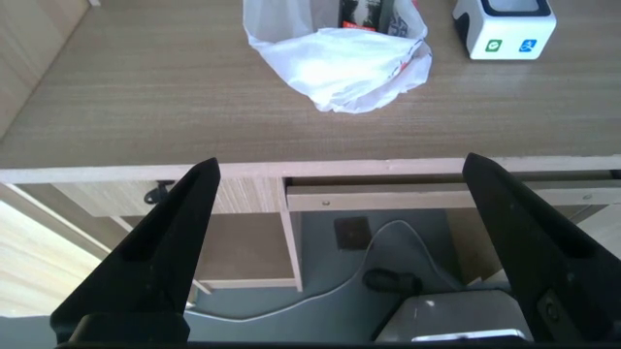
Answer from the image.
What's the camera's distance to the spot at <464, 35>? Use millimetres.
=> 436
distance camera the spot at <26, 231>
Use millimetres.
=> 426
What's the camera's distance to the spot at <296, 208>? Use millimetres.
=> 454
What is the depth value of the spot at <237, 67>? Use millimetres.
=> 420
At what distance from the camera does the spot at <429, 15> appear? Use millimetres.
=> 502
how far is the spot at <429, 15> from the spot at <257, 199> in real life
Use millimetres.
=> 393
